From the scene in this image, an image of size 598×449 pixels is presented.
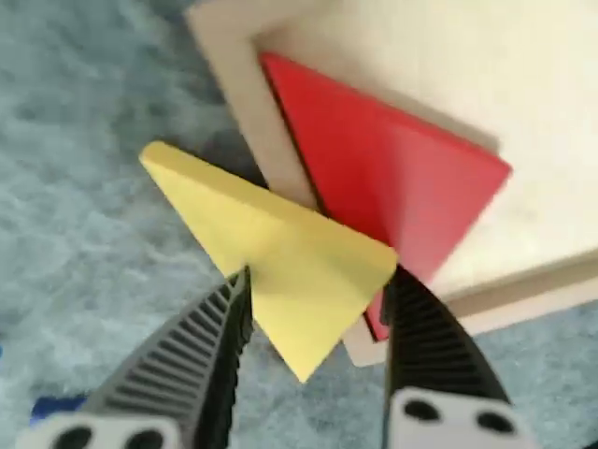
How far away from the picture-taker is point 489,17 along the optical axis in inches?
3.59

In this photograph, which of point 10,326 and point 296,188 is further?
point 10,326

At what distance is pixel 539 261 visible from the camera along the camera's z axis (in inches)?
5.28

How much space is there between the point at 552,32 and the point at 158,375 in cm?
11.2

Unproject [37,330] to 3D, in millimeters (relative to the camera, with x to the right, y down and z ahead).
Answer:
(-85, 33, 137)

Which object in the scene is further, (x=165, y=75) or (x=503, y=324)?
(x=503, y=324)

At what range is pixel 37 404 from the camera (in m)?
0.151

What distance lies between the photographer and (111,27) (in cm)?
9.0

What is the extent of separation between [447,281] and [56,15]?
0.126 m

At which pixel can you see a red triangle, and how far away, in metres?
[392,177], 0.107 metres

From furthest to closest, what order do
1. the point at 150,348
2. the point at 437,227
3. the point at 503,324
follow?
the point at 503,324 → the point at 437,227 → the point at 150,348

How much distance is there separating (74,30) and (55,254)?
2.46 inches

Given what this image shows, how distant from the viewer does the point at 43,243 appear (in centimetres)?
11.8

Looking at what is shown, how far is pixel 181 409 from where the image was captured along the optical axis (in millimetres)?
78

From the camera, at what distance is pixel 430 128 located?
103 mm

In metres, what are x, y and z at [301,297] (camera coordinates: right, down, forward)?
(0.001, 0.020, 0.121)

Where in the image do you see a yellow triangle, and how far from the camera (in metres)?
[279,253], 0.111 metres

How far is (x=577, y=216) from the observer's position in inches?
4.89

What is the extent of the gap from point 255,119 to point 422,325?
0.202 feet
